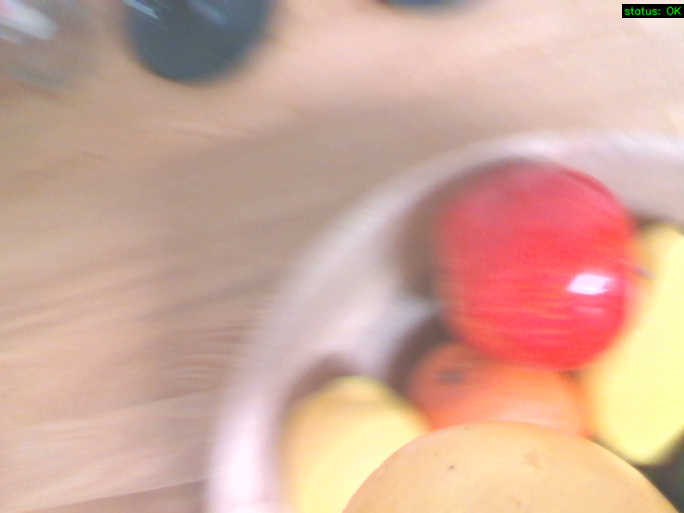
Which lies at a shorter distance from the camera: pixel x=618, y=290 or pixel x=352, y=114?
pixel x=618, y=290
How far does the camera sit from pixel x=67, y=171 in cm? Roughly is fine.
37
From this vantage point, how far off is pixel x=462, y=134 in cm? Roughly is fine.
31
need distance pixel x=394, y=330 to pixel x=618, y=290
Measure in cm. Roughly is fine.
11
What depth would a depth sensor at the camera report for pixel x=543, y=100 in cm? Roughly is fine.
30
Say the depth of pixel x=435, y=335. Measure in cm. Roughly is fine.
29
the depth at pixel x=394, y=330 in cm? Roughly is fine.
29
